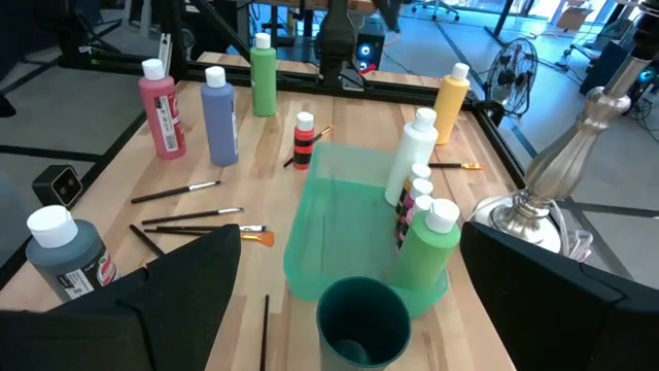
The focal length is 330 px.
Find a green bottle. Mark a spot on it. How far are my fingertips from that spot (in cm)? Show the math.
Where the fingertips would meet: pixel (359, 239), depth ~ 10.9 cm
Green bottle: pixel (262, 53), depth ~ 62.6 cm
Ahead = object depth - fingertip depth = 62.6 - 10.9 = 51.7 cm
Right of the fingertips ~ -13.4 cm
Down from the fingertips ~ -26.4 cm
Distance = sqrt(ahead**2 + right**2 + down**2) = sqrt(51.7**2 + (-13.4)**2 + (-26.4)**2) = 59.6 cm
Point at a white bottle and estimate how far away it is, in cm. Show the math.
Location: (415, 145)
Edges: (397, 152), (427, 162)
Size in pixels = sqrt((427 - 397)**2 + (162 - 152)**2) = 32 px
Real size ~ 4.5 cm
Distance from the camera = focal length * real size / size in pixels = 330 * 4.5 / 32 = 46.4 cm
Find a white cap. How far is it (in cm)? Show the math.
Location: (51, 223)
Edges: (42, 207), (62, 246)
Size in pixels = sqrt((62 - 42)**2 + (246 - 207)**2) = 44 px
Real size ~ 3.4 cm
Distance from the camera = focal length * real size / size in pixels = 330 * 3.4 / 44 = 25.5 cm
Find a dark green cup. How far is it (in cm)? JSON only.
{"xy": [362, 315], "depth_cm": 34.3}
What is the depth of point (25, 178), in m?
1.677
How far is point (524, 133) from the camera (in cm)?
255.6
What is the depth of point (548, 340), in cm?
7.1
